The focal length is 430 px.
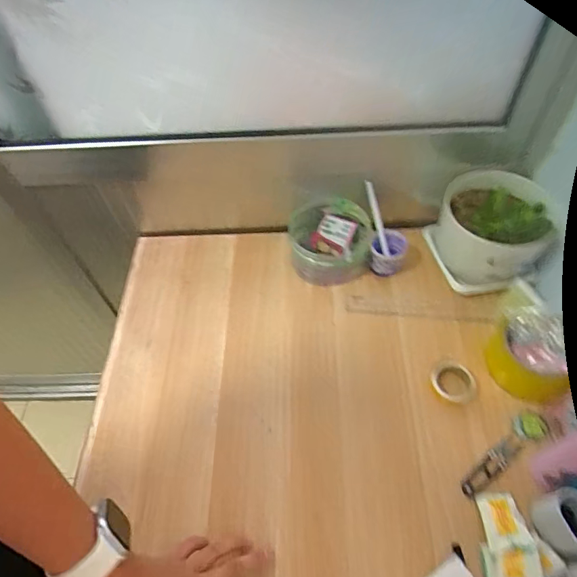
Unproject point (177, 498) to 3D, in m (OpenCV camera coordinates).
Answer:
(-0.126, 0.238, 0.489)

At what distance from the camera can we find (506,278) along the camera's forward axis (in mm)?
584

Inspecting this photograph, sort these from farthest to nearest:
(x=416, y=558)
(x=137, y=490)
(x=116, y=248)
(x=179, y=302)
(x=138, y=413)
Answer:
(x=116, y=248) > (x=179, y=302) > (x=138, y=413) > (x=137, y=490) > (x=416, y=558)

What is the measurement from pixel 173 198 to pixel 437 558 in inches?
22.27

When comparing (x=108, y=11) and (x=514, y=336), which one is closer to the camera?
(x=108, y=11)

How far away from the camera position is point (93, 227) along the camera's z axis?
0.683 m

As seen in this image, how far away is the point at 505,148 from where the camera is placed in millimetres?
582

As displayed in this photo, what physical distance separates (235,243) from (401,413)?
0.363 m

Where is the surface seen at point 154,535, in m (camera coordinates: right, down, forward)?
(-0.144, 0.266, 0.464)

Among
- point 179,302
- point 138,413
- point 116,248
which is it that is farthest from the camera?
point 116,248

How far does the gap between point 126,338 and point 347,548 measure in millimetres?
390

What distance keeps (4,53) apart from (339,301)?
50.0 centimetres

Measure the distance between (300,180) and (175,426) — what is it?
14.96 inches

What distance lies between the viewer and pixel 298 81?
581mm

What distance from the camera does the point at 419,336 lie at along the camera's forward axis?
581mm

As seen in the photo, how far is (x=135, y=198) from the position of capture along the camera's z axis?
2.127 feet

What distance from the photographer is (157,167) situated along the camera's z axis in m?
0.600

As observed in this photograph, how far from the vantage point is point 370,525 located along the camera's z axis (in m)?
0.460

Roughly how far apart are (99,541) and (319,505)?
0.235 meters

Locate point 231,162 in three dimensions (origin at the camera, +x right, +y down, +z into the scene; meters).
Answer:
(-0.079, -0.174, 0.593)

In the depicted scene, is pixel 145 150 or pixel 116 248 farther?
pixel 116 248

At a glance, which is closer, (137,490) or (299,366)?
(137,490)

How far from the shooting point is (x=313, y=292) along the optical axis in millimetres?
632
